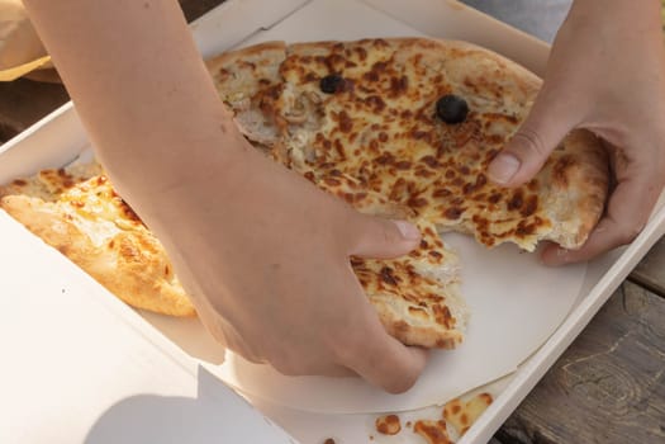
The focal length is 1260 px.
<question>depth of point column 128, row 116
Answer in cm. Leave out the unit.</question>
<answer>54.0</answer>
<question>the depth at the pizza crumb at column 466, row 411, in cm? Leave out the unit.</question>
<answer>65.1</answer>
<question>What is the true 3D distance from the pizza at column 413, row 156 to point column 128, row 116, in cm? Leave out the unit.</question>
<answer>27.0</answer>
